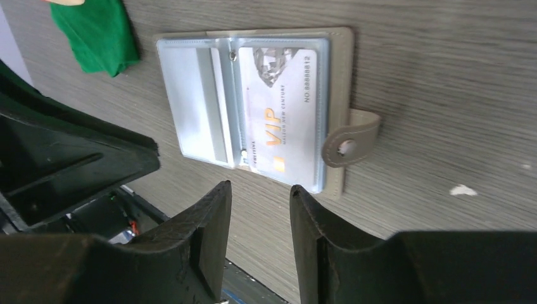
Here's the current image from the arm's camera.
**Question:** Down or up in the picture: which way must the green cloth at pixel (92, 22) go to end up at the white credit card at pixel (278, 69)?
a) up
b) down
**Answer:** b

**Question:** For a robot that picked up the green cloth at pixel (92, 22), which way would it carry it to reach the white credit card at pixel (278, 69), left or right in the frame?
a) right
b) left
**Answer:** a

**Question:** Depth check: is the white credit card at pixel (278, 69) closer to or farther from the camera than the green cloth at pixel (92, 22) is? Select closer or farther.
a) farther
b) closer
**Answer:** b

